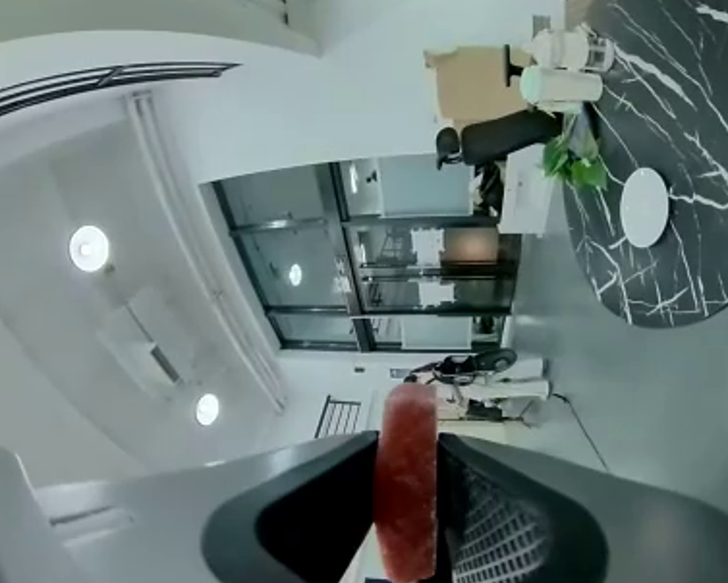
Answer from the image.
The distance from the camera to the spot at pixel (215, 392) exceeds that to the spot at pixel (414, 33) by 3.30 m.
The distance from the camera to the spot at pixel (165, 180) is 3.65 m.
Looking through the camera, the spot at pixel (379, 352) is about 5.68 m away.
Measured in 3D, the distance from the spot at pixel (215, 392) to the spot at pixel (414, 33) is 6.70 m.
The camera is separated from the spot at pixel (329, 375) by 6.02 m.
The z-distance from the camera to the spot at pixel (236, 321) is 5.20 m.
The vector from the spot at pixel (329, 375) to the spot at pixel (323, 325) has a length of 1.13 m.
